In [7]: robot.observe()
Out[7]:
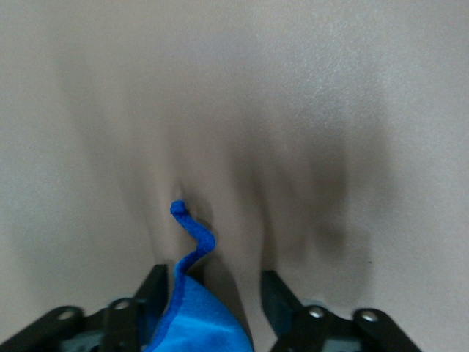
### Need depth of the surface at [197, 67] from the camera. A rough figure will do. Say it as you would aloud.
thirteen centimetres

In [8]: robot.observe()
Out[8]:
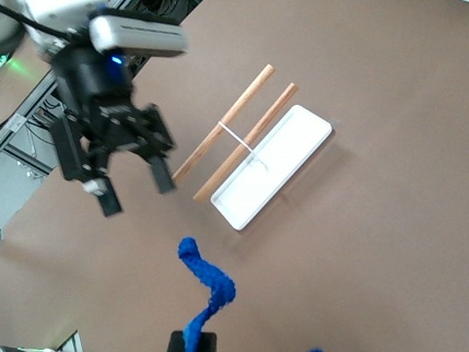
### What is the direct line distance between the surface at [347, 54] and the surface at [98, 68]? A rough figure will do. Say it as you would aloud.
fifty-one centimetres

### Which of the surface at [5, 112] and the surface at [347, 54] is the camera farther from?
the surface at [5, 112]

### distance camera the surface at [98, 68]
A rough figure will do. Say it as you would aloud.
forty-three centimetres

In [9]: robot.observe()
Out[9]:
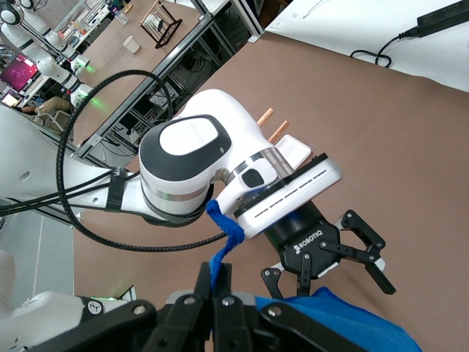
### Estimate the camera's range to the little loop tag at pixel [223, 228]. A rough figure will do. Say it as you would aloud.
fifteen centimetres

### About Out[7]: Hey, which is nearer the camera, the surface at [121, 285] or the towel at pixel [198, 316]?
the towel at pixel [198, 316]

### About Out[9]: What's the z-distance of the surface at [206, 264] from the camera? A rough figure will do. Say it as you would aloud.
sixteen centimetres

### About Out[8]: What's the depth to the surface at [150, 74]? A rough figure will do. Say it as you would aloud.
one hundred nineteen centimetres

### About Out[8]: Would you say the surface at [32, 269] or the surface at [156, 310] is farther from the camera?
the surface at [32, 269]

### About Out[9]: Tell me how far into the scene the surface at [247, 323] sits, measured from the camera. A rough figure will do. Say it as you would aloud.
eleven centimetres

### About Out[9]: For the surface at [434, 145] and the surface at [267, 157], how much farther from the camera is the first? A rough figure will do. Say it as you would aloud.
twenty-four centimetres

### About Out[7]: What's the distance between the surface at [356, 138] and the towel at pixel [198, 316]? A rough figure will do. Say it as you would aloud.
eleven centimetres

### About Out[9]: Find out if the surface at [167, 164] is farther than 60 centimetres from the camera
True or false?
false

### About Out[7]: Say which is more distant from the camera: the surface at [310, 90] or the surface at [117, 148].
the surface at [117, 148]

